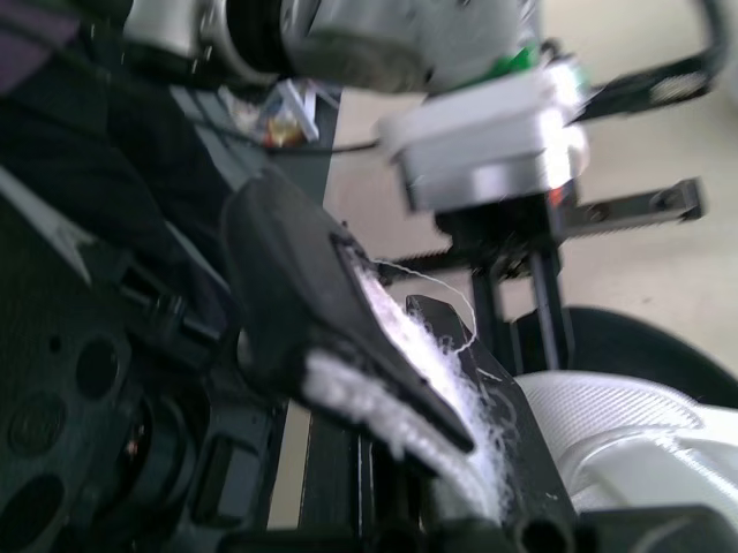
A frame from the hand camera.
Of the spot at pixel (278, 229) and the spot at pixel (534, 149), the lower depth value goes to the spot at pixel (278, 229).
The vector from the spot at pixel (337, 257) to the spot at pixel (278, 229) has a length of 0.012 m.
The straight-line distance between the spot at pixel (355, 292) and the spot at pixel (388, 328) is 0.008 m.
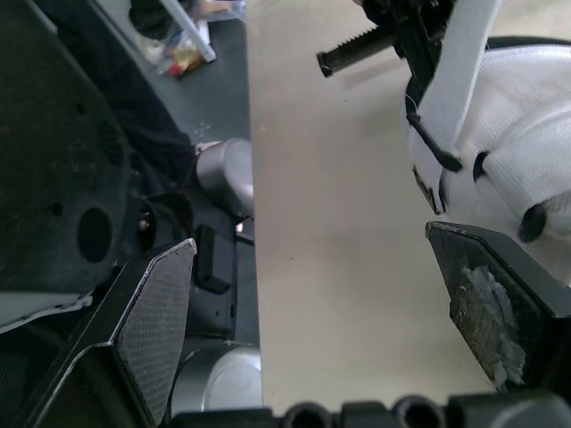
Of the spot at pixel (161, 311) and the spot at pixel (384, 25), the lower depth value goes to the spot at pixel (161, 311).
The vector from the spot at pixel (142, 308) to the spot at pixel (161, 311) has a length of 0.009 m.
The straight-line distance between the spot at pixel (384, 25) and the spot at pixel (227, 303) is 0.300 m.
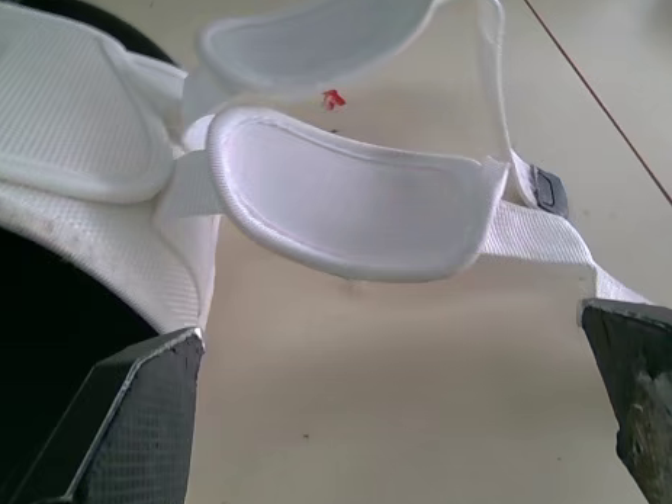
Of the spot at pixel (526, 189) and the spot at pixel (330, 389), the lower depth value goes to the spot at pixel (330, 389).
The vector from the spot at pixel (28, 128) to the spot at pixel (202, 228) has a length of 0.046 m.
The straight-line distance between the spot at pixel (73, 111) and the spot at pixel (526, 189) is 0.151 m.
